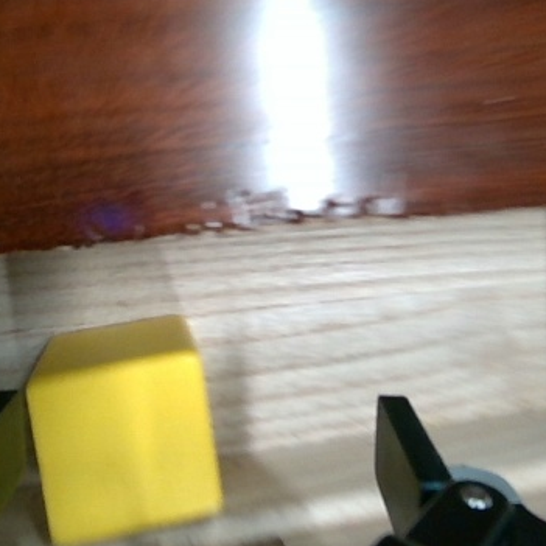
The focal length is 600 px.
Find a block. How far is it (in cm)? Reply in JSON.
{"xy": [125, 431], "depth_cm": 17.2}
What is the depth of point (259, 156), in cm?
14.3
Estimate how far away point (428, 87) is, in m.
0.151
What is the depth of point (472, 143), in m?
0.153
